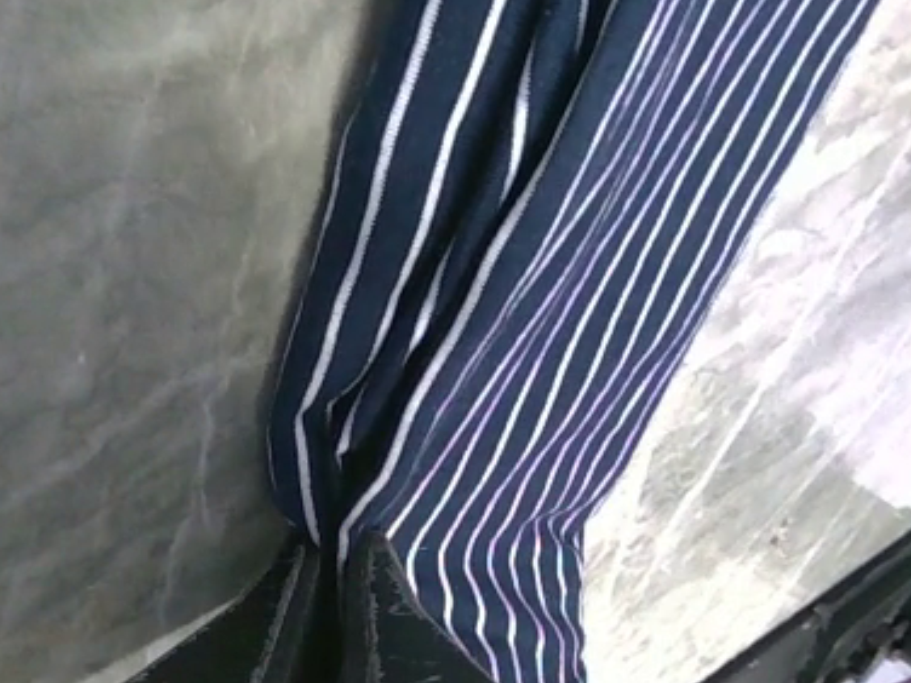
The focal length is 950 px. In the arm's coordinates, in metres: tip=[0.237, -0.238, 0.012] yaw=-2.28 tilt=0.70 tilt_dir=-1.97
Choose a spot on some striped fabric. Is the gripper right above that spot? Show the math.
Striped fabric: at (626, 30)
Going straight down, the gripper lands at: (320, 531)
Gap right in the image ≈ 0.040 m
Gap up in the image ≈ 0.073 m
Image right, in the arm's axes = (cos(yaw), sin(yaw)) = (cos(-2.28), sin(-2.28)) = (-0.651, -0.759)
Image up, in the arm's axes = (-sin(yaw), cos(yaw)) = (0.759, -0.651)
Move = gap right · image right + gap up · image up = 0.040 · (-0.651, -0.759) + 0.073 · (0.759, -0.651) = (0.029, -0.078) m
New position = tip + move = (0.237, -0.238) + (0.029, -0.078) = (0.266, -0.316) m
Distance to move = √(0.029² + (-0.078)²) = 0.083 m
Lined up (within 0.02 m)? 0.083 ≥ 0.02, so no
